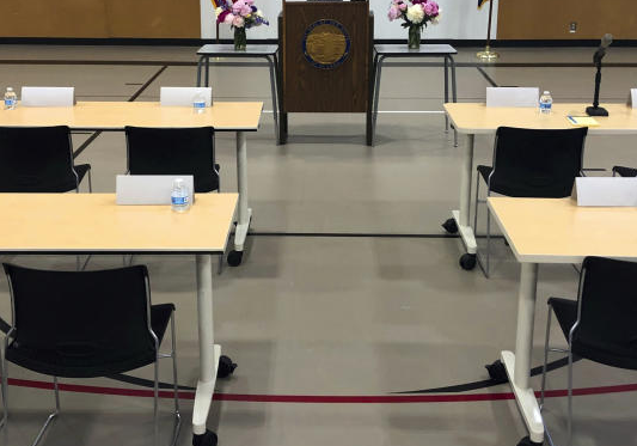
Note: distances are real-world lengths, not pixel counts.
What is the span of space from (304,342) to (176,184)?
1040 mm

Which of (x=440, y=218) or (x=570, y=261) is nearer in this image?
(x=570, y=261)

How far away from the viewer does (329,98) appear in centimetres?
772

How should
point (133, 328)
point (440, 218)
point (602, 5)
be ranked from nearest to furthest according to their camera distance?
point (133, 328), point (440, 218), point (602, 5)

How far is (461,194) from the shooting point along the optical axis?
17.7ft

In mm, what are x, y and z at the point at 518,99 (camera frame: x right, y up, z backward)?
(1326, 819, -5730)

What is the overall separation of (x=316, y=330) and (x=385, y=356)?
413mm

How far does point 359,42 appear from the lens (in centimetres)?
755

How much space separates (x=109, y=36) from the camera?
508 inches

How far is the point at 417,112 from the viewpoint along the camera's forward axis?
8.97 meters

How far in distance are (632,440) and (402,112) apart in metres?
5.89

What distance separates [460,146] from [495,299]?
3.18 meters

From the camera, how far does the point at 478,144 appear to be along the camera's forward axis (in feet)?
25.5

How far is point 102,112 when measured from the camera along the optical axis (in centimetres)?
559

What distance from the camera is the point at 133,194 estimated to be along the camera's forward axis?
147 inches

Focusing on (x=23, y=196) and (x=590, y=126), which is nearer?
(x=23, y=196)

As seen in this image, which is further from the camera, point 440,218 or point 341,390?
point 440,218

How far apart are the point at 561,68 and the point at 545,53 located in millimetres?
1347

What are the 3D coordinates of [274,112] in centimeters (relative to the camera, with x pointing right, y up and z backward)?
(-40, 101, -784)

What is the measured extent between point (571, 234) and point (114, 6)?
35.3ft

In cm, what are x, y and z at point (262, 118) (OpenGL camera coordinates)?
(-57, 106, -874)

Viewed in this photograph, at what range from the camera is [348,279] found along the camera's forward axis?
488cm

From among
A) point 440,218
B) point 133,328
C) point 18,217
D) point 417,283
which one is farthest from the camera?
point 440,218
